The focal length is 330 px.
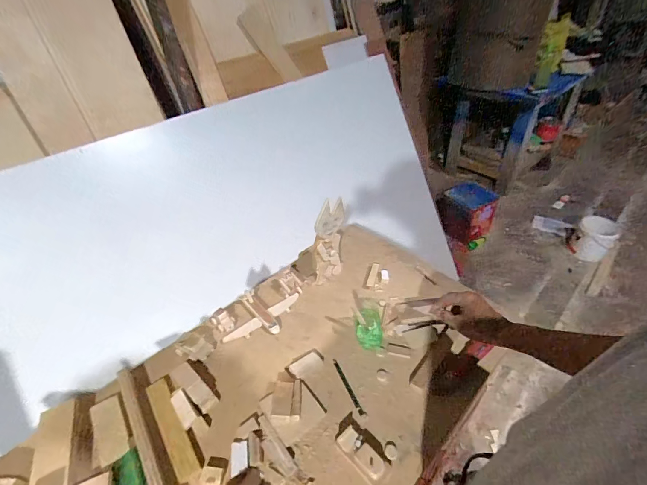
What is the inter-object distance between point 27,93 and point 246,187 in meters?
0.64

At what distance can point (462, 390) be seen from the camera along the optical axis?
0.64 m

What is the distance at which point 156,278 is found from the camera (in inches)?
48.04

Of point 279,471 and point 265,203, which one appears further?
point 265,203

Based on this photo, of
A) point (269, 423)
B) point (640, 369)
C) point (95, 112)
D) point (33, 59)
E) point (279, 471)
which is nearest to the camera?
point (640, 369)

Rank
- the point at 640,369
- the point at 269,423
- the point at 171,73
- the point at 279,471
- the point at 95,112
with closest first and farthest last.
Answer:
the point at 640,369
the point at 279,471
the point at 269,423
the point at 95,112
the point at 171,73

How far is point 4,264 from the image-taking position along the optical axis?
94.8cm

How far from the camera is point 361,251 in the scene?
915mm

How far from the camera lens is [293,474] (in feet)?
1.76

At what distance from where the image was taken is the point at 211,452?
57.3 cm

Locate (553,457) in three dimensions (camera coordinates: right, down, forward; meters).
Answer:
(0.197, 0.184, 0.287)

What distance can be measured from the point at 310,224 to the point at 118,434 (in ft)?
3.38

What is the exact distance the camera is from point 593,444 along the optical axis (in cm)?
24.8

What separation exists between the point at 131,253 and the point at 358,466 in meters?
0.98

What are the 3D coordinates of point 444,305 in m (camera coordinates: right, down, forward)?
(0.220, 0.116, 0.612)

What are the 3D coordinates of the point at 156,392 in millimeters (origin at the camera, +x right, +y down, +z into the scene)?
(-319, 286, 639)

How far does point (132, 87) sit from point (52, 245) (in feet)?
1.78

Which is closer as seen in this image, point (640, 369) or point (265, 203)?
point (640, 369)

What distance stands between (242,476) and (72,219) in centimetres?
90.8

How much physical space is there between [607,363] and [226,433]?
0.57m

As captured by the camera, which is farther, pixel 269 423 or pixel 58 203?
pixel 58 203

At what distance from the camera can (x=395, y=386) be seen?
0.64m

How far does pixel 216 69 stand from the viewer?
127.7 cm
